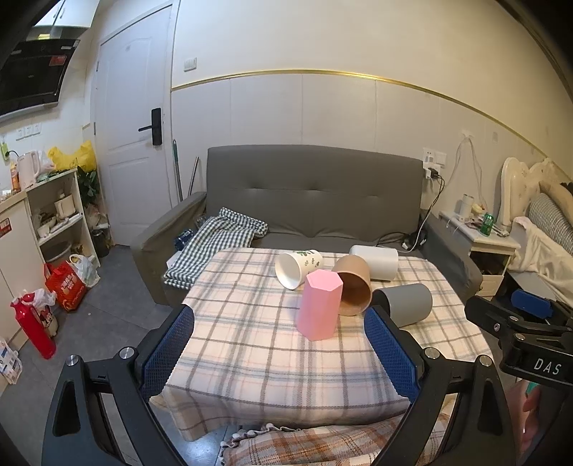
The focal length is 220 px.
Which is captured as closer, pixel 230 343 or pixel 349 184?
pixel 230 343

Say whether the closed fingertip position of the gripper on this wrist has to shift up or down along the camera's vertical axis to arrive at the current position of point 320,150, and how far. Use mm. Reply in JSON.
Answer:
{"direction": "up", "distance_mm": 497}

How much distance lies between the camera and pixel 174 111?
106.6 centimetres

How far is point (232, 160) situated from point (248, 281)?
82.8 centimetres

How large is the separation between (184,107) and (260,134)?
52.2cm

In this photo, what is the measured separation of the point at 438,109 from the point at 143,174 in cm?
193.8

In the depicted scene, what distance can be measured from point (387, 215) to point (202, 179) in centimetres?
106.8

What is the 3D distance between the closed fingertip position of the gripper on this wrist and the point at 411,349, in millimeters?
82

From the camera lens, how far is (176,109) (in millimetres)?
1059

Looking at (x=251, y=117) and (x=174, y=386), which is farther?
(x=251, y=117)

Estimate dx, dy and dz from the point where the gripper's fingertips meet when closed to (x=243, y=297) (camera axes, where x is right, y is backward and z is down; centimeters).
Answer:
(-6.5, -27.0, 6.2)

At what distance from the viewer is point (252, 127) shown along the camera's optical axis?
1066 mm

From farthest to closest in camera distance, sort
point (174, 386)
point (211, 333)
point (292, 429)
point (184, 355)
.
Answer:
point (211, 333), point (184, 355), point (174, 386), point (292, 429)

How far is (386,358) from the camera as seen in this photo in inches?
3.11

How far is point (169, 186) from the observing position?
130.8cm

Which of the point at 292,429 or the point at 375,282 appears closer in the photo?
the point at 292,429

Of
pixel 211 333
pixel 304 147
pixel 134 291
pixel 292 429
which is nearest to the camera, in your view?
pixel 292 429

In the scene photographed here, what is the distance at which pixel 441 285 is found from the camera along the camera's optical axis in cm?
41.2

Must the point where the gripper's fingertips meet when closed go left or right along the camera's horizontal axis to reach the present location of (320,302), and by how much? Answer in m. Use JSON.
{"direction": "right", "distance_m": 0.056}

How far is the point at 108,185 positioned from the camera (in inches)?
54.38

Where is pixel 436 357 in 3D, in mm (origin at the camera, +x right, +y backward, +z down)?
(61, -61, 43)

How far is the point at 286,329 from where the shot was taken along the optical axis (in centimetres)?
33.2

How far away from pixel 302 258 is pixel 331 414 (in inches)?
10.79

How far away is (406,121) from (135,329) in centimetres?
177.6

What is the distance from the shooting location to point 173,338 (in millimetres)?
83

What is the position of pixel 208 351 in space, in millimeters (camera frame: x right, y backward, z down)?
(-103, -286, 155)

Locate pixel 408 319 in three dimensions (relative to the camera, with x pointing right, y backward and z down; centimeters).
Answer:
(20.7, -29.4, 11.8)
